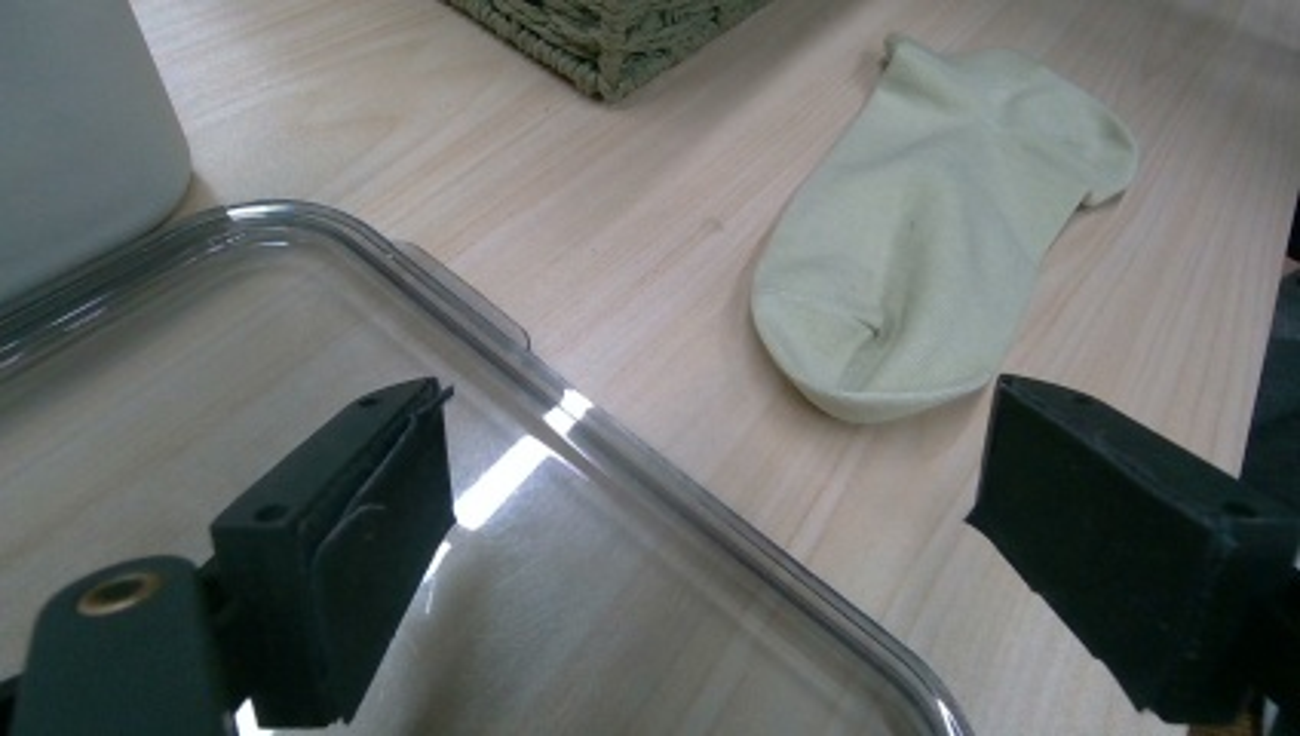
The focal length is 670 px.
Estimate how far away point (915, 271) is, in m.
0.190
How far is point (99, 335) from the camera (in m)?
0.135
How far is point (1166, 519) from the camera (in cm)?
6.7
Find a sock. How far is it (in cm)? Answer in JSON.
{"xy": [982, 145], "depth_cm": 22.9}
